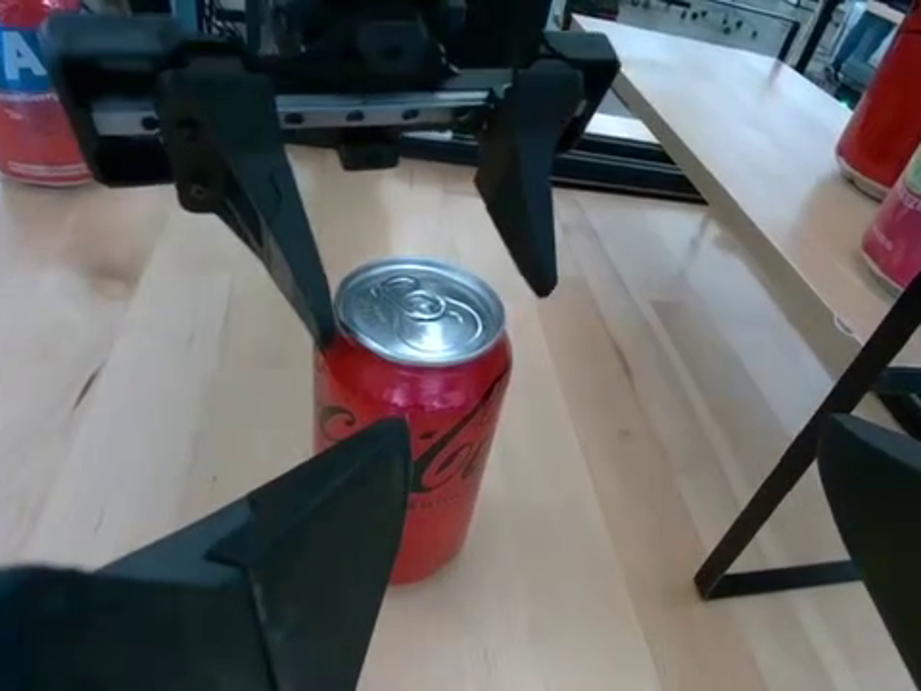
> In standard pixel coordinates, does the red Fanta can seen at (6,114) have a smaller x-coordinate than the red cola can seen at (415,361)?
yes
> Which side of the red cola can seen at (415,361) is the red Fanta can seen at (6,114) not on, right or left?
right
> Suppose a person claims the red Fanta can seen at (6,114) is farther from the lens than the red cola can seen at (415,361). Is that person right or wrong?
right
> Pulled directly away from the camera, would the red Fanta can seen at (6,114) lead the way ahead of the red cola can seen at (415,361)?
yes
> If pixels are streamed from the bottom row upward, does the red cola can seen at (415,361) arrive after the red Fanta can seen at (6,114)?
no
